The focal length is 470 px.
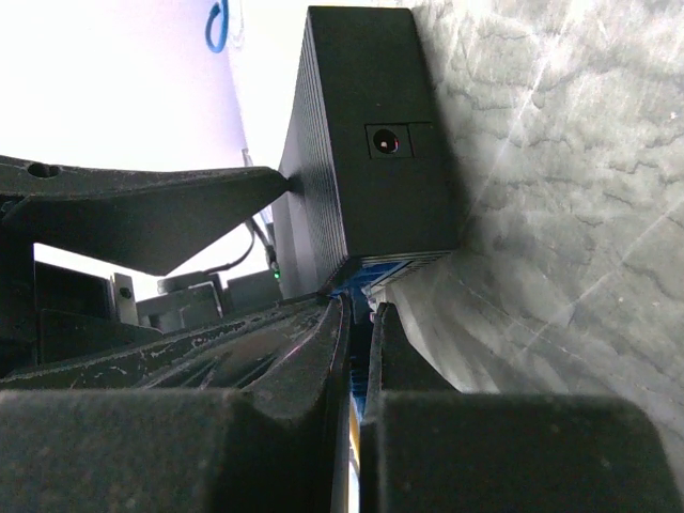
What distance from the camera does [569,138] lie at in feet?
0.257

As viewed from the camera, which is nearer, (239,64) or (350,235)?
(350,235)

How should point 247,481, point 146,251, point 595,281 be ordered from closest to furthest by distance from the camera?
point 247,481 → point 595,281 → point 146,251

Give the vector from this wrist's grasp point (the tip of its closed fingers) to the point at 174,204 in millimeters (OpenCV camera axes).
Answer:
(-71, -37, 30)

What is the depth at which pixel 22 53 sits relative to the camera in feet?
1.837

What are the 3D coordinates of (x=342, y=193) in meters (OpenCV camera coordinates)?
(0.000, -0.015, 0.110)

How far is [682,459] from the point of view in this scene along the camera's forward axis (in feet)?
0.232

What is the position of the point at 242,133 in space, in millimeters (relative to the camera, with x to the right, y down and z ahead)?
(-144, -180, 691)

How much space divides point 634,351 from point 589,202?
0.027 metres

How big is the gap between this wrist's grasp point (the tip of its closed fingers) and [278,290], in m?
0.336

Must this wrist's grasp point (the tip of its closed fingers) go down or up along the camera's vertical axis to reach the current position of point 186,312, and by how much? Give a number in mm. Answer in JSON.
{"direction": "down", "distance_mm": 34}

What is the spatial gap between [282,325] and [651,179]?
111mm

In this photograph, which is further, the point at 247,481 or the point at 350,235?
the point at 350,235

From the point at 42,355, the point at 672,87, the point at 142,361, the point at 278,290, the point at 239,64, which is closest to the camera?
the point at 672,87

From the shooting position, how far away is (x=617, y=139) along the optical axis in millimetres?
68

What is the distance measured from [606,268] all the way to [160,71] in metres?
0.646

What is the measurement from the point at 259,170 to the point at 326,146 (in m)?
0.072

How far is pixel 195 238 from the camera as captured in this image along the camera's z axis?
20.0 centimetres

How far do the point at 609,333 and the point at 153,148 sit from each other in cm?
67.9

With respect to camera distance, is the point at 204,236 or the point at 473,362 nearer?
the point at 473,362

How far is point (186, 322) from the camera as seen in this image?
44.1 cm

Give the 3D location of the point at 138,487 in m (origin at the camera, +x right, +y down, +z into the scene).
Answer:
(-0.013, 0.015, 0.031)

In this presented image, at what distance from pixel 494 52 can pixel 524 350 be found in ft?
0.223

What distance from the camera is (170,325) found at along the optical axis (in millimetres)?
435

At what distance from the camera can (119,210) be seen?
17.3 centimetres

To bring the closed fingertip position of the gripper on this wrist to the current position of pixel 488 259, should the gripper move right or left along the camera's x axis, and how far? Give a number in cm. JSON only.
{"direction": "right", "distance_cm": 2.9}

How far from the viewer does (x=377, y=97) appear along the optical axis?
0.379 feet
